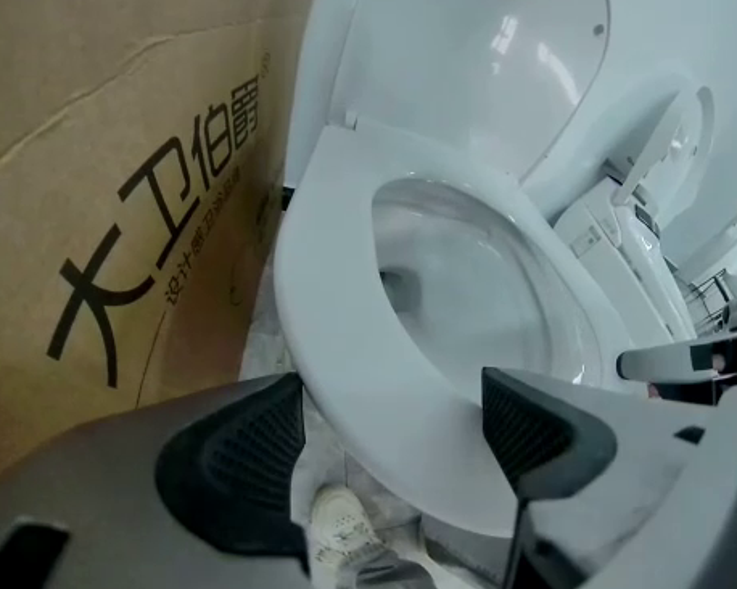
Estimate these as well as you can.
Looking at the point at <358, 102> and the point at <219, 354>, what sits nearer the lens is the point at <358, 102>.
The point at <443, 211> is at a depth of 347 millimetres.
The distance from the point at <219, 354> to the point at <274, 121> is 396 millimetres.
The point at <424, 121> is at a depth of 284 millimetres.
